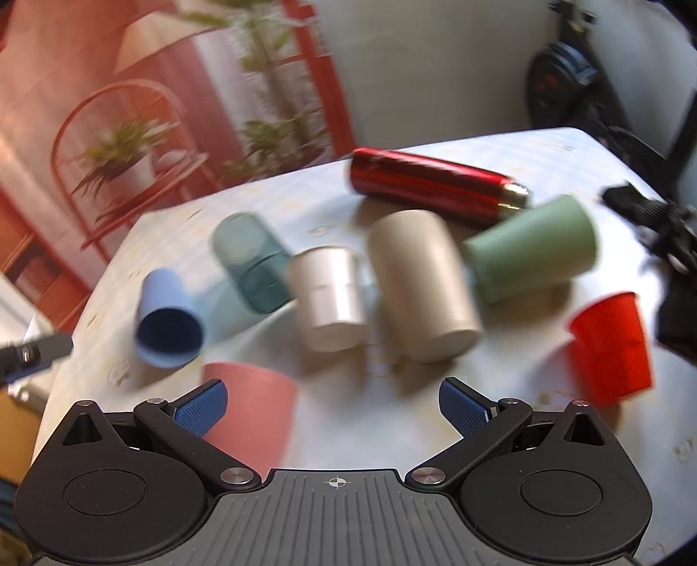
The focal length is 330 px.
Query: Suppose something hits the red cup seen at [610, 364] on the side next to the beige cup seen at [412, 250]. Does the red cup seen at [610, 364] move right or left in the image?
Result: Right.
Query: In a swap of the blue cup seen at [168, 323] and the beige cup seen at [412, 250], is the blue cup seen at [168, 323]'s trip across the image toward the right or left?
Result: Right.
